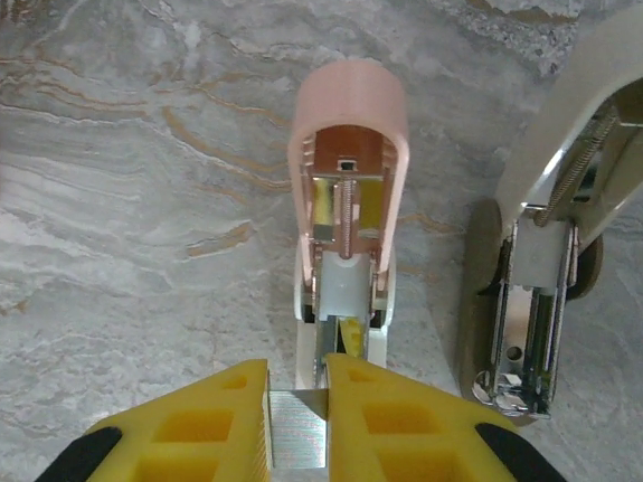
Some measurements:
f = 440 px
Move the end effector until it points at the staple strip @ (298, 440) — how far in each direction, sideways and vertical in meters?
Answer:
left 0.000 and down 0.008
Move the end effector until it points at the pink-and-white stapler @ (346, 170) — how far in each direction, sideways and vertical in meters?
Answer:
right 0.009 and up 0.044
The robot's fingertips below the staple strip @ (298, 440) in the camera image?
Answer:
no
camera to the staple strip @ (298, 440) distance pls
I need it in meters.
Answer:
0.089
